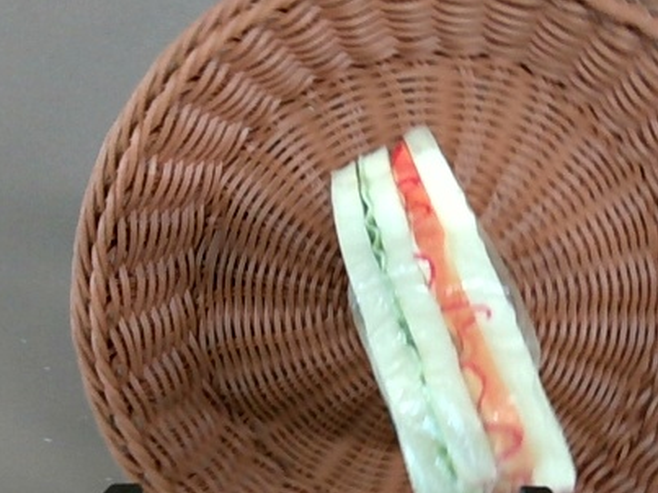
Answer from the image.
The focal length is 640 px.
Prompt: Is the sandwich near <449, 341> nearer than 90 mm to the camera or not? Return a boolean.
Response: false

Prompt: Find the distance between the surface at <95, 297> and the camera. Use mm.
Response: 256 mm

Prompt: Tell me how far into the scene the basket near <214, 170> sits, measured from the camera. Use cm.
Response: 28.5 cm

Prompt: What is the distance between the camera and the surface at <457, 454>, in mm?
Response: 184 mm

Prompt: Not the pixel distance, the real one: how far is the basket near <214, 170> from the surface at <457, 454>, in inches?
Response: 6.5 in

